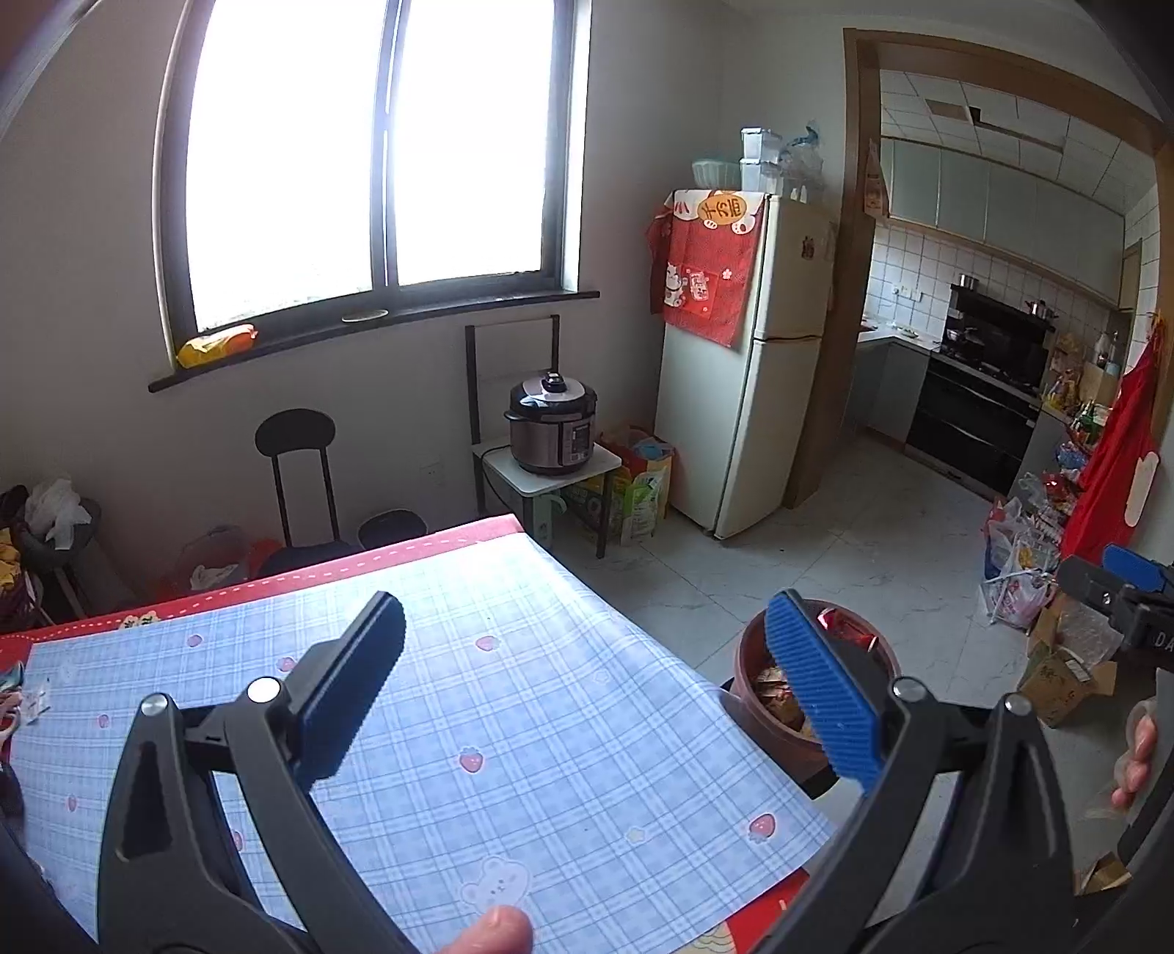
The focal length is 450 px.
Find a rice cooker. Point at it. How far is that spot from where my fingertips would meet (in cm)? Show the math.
Where the fingertips would meet: at (587, 589), depth ≈ 13.1 cm
Rice cooker: at (552, 409), depth ≈ 130.2 cm
Forward = object depth - fingertip depth = 130.2 - 13.1 = 117.1 cm
Right of the fingertips ≈ -10.3 cm
Down from the fingertips ≈ -21.6 cm
Distance = √(forward² + right² + down²) = √(117.1² + (-10.3)² + (-21.6)²) = 119.5 cm
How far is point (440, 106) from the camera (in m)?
1.09
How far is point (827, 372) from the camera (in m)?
1.73
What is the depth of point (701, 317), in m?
1.55
